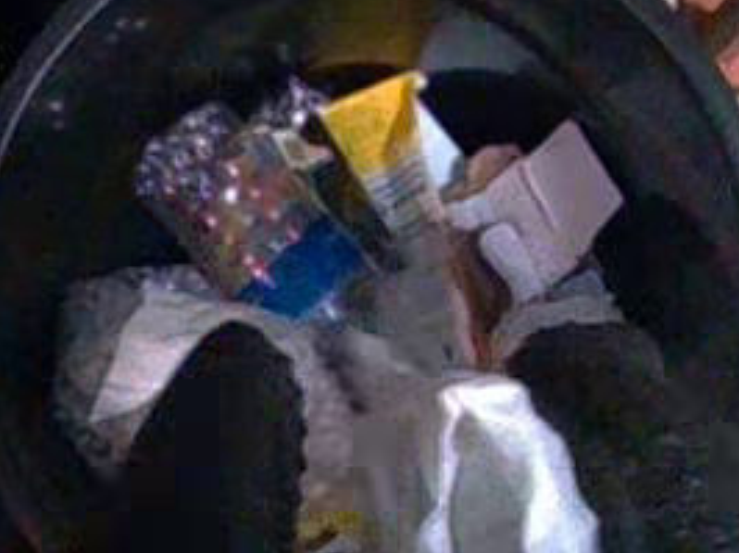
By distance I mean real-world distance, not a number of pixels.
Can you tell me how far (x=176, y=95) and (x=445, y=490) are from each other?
0.394m

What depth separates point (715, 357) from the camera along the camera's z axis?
393mm

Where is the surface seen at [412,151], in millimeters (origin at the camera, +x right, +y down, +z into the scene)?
(19, -54, 490)

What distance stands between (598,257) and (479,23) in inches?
4.30

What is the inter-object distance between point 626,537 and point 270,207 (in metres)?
0.407

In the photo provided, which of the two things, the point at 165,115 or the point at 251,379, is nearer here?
the point at 251,379

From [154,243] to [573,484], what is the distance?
41.7 cm

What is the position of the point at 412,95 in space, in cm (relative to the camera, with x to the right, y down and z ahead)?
(1.9, -7.8, 48.9)

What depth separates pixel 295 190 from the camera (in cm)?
47.3

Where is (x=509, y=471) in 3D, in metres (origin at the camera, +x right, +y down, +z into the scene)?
(0.010, 0.013, 0.077)

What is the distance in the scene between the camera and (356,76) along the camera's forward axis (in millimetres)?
502

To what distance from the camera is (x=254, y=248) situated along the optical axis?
465mm

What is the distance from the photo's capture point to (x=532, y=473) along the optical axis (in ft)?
0.250

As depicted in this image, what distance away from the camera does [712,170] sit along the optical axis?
39.3 cm

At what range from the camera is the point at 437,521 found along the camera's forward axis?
0.082 m

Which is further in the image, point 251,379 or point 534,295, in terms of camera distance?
point 534,295

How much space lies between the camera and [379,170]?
0.487 metres

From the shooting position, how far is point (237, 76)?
47.2 cm

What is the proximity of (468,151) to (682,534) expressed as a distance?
0.447 meters

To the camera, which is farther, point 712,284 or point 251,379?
point 712,284

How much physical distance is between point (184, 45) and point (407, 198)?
0.378ft
